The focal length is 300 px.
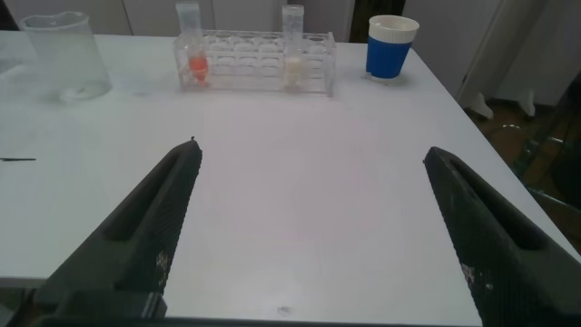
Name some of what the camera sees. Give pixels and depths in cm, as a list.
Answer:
- white tube (292,50): 44.0 cm

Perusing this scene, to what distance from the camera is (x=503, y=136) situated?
60.34 inches

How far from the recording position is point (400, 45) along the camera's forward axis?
1.501 feet

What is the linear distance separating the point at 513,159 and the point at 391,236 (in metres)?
1.515

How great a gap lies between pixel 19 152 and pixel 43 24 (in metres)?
0.185

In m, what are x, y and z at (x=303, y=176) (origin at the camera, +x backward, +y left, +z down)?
(-0.325, -0.017, 0.011)

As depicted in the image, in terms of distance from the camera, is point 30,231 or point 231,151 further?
point 231,151

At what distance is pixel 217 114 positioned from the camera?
416 millimetres

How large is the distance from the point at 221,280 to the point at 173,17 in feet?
4.494

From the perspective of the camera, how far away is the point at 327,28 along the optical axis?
118.5cm

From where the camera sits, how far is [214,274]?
0.237 meters

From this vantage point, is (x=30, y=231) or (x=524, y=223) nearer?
(x=524, y=223)

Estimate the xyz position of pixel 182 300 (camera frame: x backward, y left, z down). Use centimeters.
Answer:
(-22.1, 8.0, 10.1)

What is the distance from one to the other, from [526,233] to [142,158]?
353 millimetres

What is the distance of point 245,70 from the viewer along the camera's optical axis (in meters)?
0.472

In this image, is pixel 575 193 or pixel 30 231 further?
pixel 575 193

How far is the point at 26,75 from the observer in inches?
19.49

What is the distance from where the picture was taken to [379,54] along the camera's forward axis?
47.4cm
